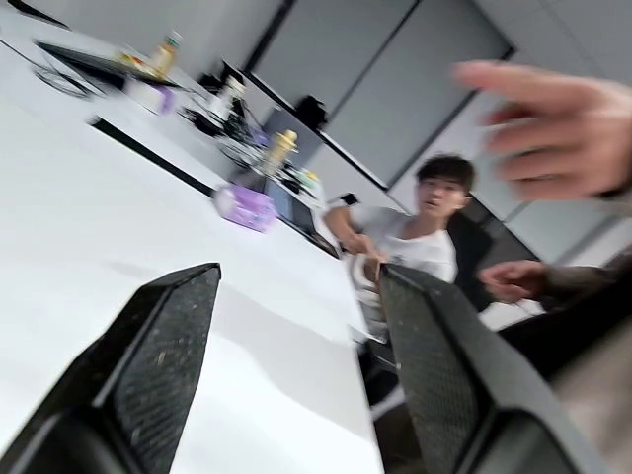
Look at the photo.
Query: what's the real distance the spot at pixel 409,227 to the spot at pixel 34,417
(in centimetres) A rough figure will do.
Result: 102cm
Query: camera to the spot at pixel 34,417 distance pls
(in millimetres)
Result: 46mm
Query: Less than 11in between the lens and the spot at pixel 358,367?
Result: no
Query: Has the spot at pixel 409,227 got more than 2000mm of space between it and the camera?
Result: no
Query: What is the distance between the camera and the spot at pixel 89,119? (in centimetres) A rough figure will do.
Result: 50cm
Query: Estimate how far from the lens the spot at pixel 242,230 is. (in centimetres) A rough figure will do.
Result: 56cm
